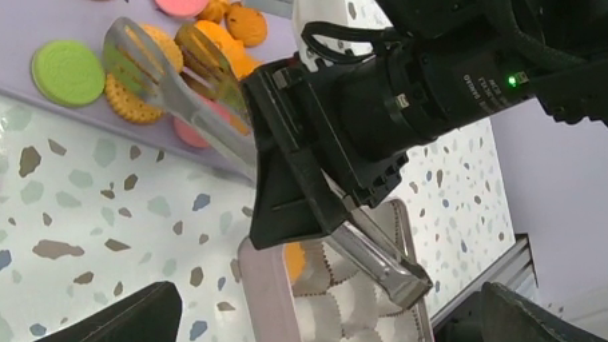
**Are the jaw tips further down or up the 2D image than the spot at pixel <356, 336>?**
Up.

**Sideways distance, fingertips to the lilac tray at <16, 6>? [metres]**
Left by 0.209 m.

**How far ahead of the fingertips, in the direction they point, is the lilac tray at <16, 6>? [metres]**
About 0.237 m.

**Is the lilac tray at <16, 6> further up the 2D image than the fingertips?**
Yes.

